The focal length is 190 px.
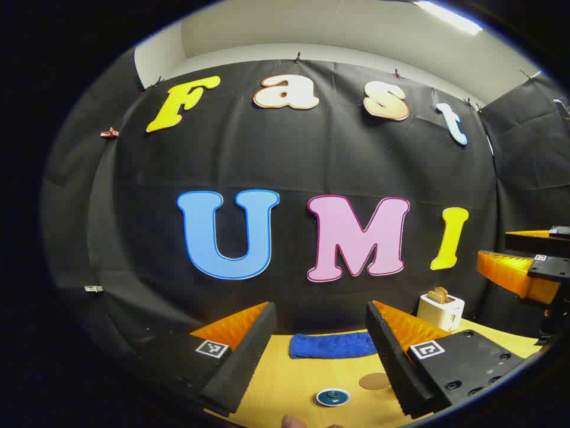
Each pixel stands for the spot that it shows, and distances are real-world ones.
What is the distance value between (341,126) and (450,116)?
2.038 feet

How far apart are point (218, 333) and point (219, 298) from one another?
1.940ft

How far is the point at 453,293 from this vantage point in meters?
0.541

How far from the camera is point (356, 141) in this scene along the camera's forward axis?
0.570 meters

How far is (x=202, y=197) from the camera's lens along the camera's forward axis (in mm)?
551

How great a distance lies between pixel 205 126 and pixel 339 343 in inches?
40.58

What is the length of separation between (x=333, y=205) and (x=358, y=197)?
0.087 m

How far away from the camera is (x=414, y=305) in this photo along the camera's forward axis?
0.585 metres

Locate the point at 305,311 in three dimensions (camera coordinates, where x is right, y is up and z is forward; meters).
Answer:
(0.057, -0.384, 0.592)

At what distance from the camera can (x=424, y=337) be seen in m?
0.060

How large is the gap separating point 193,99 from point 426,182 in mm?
1005

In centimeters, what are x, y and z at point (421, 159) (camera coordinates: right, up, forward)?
(48.9, 23.6, 54.8)

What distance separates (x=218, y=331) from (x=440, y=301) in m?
0.764

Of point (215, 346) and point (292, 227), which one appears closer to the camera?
point (215, 346)

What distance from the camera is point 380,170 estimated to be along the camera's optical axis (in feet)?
1.846

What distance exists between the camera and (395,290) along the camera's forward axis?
572 millimetres

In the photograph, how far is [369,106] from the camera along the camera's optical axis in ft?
1.876

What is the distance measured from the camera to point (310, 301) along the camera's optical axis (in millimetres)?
583

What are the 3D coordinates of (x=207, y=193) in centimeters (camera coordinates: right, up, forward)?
(-24.0, 7.0, 55.3)

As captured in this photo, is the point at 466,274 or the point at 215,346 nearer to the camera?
the point at 215,346
